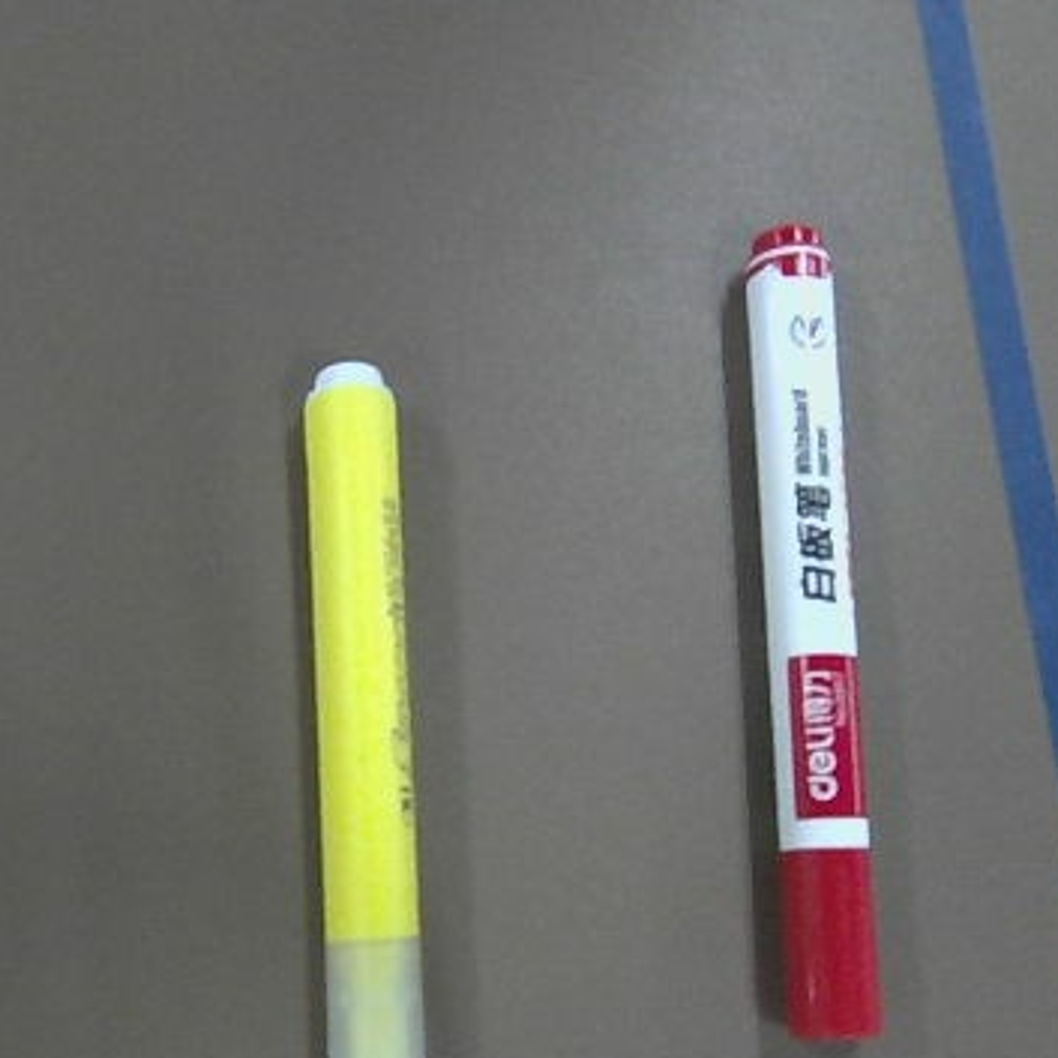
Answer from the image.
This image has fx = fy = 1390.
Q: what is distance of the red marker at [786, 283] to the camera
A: 9.8 inches.
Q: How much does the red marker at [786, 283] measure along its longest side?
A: 5.7 inches.
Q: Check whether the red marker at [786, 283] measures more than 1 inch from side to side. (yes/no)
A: No.
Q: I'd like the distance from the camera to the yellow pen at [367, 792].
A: 8.9 inches.
